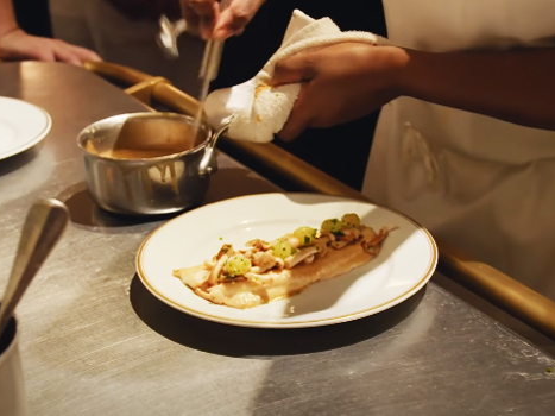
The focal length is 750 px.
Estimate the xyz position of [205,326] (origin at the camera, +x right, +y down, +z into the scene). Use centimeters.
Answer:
(-9, 14, 89)

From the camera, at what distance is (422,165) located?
141 cm

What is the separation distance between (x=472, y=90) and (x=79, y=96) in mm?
882

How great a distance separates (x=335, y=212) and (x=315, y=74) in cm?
21

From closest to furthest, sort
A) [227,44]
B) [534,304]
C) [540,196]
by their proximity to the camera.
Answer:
[534,304] → [540,196] → [227,44]

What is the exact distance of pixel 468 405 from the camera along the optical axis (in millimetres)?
764

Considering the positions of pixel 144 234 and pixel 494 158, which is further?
pixel 494 158

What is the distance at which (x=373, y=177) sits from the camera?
1.61 metres

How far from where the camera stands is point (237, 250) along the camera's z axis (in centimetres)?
103

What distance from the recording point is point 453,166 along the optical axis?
53.6 inches

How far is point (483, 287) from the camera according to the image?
3.18 ft

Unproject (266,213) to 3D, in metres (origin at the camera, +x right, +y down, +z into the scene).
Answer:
(-0.02, 0.01, 1.12)

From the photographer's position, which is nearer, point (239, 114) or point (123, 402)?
point (123, 402)

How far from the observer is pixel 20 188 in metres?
1.24

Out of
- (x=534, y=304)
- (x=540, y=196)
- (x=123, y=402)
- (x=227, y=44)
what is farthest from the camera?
(x=227, y=44)

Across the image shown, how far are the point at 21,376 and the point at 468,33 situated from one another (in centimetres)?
89

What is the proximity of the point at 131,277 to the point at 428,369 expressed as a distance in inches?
16.0

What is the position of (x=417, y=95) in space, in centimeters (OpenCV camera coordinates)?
(21, -17, 116)

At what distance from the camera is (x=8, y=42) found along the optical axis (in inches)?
76.7

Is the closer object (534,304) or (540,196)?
(534,304)

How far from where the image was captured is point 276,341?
2.83 feet

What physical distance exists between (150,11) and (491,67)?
63.0 inches

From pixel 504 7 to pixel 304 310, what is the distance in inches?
22.5
